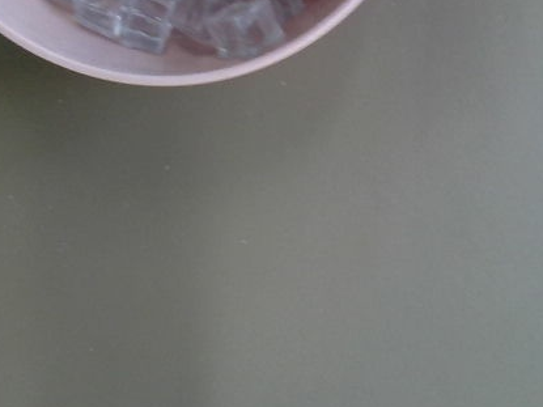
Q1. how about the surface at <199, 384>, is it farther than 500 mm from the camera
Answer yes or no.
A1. no

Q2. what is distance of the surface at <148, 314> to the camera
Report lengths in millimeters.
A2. around 339 mm

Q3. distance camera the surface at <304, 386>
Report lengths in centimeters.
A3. around 34.4 cm

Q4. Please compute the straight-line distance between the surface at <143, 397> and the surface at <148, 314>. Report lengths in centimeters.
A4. around 4.7 cm

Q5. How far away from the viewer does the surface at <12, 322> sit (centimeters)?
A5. around 34.0 cm

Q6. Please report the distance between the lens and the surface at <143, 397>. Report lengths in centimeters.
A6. around 34.5 cm

